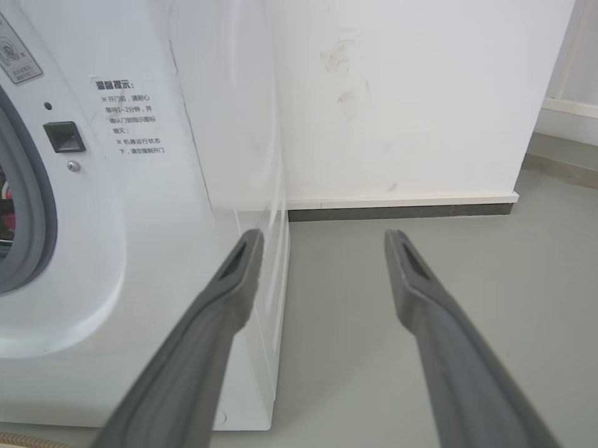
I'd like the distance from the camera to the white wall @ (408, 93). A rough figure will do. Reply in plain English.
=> In camera coordinates, the white wall @ (408, 93) has a depth of 73 cm.
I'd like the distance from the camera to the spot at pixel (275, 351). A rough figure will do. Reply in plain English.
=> In camera coordinates, the spot at pixel (275, 351) has a depth of 54 cm.
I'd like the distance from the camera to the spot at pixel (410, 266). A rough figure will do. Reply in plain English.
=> In camera coordinates, the spot at pixel (410, 266) has a depth of 9 cm.
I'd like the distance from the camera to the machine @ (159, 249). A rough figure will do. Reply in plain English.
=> In camera coordinates, the machine @ (159, 249) has a depth of 26 cm.
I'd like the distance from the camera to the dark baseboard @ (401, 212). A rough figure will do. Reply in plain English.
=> In camera coordinates, the dark baseboard @ (401, 212) has a depth of 91 cm.
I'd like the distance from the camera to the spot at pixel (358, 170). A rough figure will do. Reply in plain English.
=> In camera coordinates, the spot at pixel (358, 170) has a depth of 86 cm.
